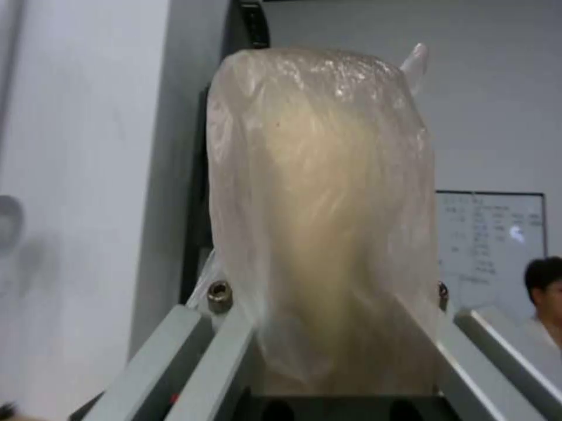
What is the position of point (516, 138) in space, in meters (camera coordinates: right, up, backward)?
(2.249, 0.511, -2.713)

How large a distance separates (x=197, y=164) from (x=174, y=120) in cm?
14.0

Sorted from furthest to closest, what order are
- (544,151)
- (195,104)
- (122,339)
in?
(544,151), (195,104), (122,339)

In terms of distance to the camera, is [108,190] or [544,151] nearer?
[108,190]

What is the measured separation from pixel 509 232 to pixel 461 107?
1003 mm

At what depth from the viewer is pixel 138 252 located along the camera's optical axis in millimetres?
827

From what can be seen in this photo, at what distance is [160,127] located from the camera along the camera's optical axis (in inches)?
35.15

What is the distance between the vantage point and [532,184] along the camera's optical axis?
2.639m

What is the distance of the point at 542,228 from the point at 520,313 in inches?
24.69

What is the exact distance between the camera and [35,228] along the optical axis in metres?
0.880

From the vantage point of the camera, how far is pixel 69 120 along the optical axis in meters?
0.901

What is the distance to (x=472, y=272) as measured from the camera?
2699 millimetres

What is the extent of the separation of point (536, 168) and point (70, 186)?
3522mm

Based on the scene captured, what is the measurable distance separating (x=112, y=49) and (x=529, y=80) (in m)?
3.345

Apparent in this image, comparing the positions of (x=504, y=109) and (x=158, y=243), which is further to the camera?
(x=504, y=109)

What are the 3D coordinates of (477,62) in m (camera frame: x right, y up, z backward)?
(1.801, 1.013, -2.595)

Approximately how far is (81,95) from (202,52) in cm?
43.8

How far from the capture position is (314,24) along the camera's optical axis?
296.8 centimetres

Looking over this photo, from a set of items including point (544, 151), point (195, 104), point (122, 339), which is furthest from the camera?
point (544, 151)

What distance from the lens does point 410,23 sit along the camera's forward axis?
107.99 inches

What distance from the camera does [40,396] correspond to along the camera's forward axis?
82.0 centimetres

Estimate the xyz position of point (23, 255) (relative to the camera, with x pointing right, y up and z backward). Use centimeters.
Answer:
(-79.9, -10.7, -87.6)

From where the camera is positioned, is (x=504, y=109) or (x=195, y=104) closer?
(x=195, y=104)
